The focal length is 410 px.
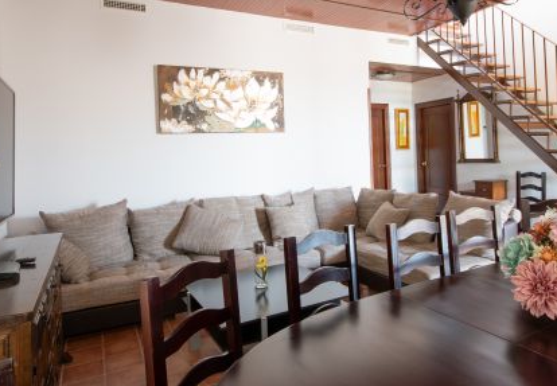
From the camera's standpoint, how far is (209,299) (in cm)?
261

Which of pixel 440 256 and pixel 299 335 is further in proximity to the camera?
pixel 440 256

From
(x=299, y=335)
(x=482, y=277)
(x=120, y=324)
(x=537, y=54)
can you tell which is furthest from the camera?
(x=537, y=54)

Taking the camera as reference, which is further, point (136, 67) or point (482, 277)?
point (136, 67)

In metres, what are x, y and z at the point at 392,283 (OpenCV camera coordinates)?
(0.51, 0.39, 1.83)

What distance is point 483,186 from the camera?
240 inches

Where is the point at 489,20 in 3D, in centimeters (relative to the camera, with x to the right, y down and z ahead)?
(329, -269, 590)

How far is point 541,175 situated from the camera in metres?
5.32

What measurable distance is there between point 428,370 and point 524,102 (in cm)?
469

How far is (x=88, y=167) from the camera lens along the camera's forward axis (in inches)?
159

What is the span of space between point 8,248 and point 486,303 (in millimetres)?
2581

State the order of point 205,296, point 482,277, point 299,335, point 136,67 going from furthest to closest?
point 136,67 → point 205,296 → point 482,277 → point 299,335

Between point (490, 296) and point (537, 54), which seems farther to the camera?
point (537, 54)

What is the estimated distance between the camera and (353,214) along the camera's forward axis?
15.8 ft

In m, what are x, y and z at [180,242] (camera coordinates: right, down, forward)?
(-0.88, 0.44, 3.93)

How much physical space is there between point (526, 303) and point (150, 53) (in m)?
4.05

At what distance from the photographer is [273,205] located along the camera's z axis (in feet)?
15.0

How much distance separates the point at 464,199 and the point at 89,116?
11.9 ft

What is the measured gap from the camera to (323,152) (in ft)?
16.9

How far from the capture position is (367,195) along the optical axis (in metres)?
4.80

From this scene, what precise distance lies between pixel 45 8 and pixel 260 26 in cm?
214

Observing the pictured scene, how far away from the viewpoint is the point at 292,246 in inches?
62.4

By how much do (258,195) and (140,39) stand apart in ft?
6.70
